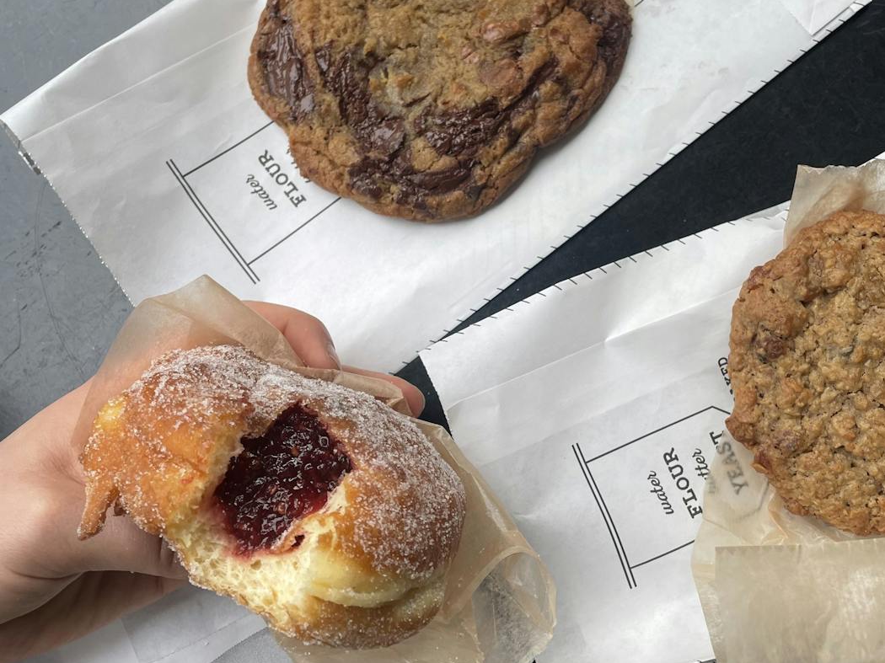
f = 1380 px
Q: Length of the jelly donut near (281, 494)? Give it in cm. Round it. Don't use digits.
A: eight centimetres
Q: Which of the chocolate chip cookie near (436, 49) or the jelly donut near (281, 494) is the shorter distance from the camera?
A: the jelly donut
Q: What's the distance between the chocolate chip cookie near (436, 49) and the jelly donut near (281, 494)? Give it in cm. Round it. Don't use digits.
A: seventeen centimetres
